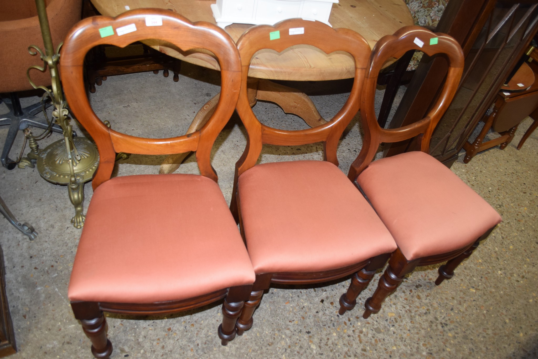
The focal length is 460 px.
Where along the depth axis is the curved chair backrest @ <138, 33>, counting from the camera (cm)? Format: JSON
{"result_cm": 109}

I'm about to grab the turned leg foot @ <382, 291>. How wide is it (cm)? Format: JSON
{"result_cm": 4}

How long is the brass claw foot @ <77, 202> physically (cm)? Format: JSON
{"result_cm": 18}

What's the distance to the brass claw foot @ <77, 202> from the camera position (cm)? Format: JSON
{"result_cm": 162}

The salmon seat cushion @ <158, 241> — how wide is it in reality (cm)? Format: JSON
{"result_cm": 39}

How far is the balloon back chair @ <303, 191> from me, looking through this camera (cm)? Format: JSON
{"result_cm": 132}

